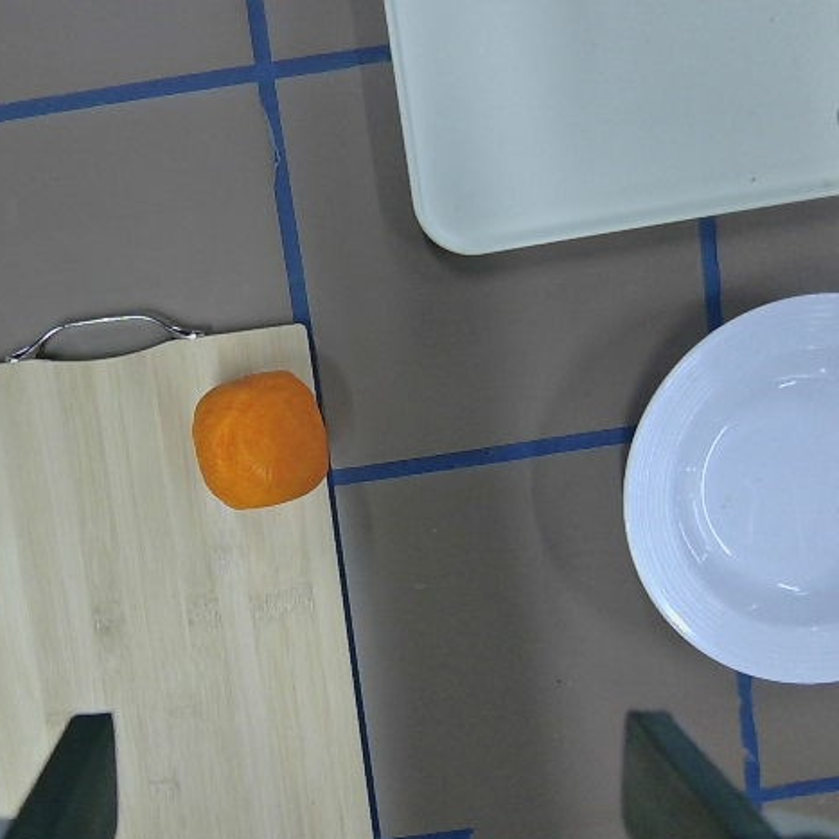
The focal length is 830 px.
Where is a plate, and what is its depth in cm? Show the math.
Pixel: (746, 476)
Endpoints: (745, 315), (745, 671)
Size in the image = 671 - 315 = 356 px
True size ≈ 20.4 cm
Depth = focal length × true size / size in the image = 830 × 20.4 / 356 = 47.6 cm
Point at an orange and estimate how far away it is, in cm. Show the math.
Pixel: (259, 426)
Endpoints: (196, 456), (322, 425)
Size in the image = √((322 - 196)² + (456 - 425)²) = 130 px
True size ≈ 6.7 cm
Depth = focal length × true size / size in the image = 830 × 6.7 / 130 = 42.8 cm
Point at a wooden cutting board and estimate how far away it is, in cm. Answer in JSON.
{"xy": [103, 588], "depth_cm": 49.7}
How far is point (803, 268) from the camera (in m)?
0.49
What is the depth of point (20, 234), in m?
0.49
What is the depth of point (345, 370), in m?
0.49
